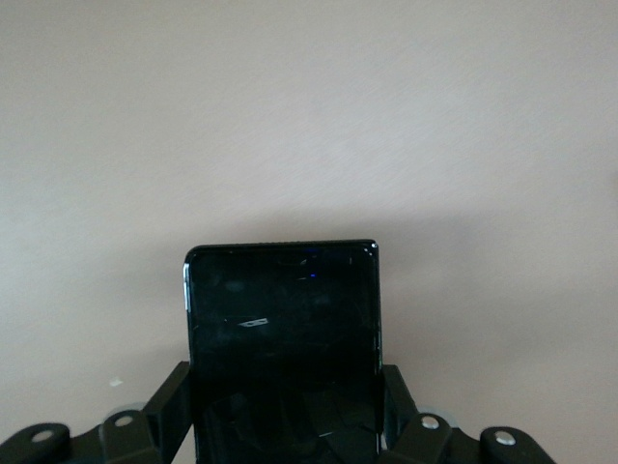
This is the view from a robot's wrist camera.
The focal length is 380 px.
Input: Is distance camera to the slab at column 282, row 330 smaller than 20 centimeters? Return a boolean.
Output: true
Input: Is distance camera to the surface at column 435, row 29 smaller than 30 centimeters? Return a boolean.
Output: true
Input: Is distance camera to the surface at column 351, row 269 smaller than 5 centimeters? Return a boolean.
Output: false
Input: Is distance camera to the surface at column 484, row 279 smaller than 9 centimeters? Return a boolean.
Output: false
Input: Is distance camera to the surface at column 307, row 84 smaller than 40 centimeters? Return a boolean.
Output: true
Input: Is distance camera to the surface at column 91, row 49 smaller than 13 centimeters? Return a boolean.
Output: false
